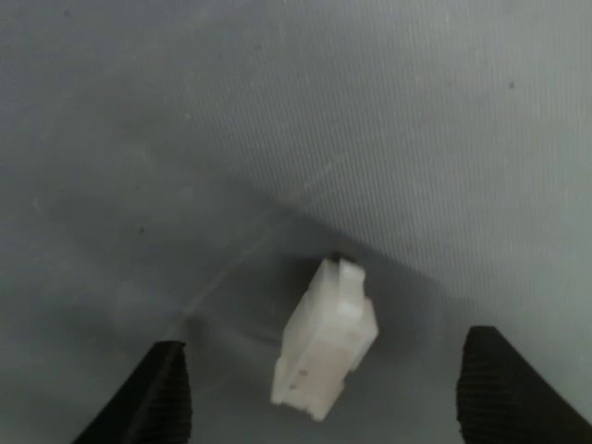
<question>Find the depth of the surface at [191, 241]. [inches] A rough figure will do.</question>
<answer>Around 5 in</answer>
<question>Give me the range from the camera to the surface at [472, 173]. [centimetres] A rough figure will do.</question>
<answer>Around 12 cm</answer>
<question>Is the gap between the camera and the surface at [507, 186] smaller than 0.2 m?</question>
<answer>Yes</answer>
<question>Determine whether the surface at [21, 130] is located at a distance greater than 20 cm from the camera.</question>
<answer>No</answer>
